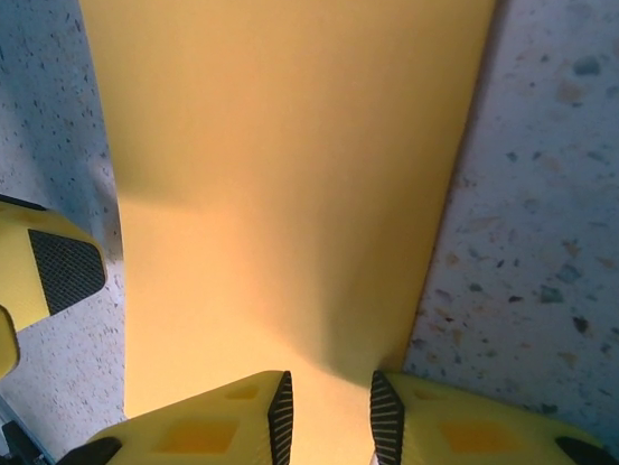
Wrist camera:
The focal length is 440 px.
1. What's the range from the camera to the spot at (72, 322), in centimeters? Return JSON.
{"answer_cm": 22.2}
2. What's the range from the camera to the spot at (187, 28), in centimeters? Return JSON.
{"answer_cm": 9.9}
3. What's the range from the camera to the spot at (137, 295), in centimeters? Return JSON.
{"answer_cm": 15.8}
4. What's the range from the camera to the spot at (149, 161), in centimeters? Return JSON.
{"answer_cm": 12.6}
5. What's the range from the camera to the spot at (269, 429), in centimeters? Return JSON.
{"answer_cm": 6.8}
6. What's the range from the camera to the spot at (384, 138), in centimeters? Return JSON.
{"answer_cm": 7.4}
